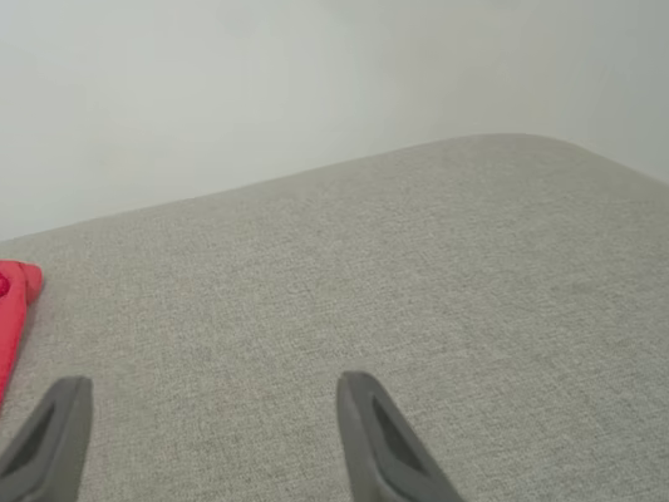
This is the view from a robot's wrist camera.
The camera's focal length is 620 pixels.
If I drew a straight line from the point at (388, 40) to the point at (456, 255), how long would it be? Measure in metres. 0.338 metres
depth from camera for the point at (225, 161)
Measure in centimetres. 58.9 centimetres
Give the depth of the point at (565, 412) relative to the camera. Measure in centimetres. 21.0 centimetres
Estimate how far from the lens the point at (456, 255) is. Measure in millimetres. 310 millimetres
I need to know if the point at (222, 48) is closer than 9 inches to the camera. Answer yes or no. no
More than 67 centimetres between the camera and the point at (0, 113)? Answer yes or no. no
